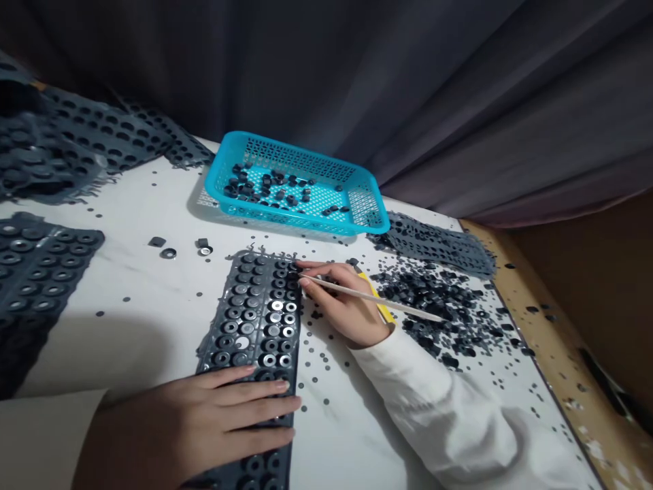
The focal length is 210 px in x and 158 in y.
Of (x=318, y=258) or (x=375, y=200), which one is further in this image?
(x=375, y=200)

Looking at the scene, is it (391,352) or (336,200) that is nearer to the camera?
(391,352)

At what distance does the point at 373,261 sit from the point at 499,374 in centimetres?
28.1

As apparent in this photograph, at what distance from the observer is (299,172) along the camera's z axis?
0.405m

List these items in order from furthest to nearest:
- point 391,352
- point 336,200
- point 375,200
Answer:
1. point 336,200
2. point 375,200
3. point 391,352

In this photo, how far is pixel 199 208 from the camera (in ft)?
0.895

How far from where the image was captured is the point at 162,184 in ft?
0.857

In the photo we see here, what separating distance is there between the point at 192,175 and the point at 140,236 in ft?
0.510

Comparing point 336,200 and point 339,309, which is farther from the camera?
point 336,200

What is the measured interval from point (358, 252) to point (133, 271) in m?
0.318

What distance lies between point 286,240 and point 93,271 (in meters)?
0.229

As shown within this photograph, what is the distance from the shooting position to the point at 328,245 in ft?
1.170

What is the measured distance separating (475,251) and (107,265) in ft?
2.155

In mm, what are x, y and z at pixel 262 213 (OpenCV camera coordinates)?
(-99, -65, 313)

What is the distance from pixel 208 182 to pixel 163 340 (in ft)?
0.757

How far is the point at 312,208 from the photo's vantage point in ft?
1.270

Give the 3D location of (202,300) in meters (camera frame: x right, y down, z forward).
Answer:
(-0.138, 0.082, 0.215)

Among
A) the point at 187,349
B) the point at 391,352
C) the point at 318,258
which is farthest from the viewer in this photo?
the point at 318,258

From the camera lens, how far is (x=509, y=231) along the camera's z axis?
69.6cm

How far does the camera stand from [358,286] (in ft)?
0.786

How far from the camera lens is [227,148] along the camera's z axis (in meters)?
0.282

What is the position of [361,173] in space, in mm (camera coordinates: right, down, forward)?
(64, -189, 432)

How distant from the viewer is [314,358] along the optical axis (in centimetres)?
24.7
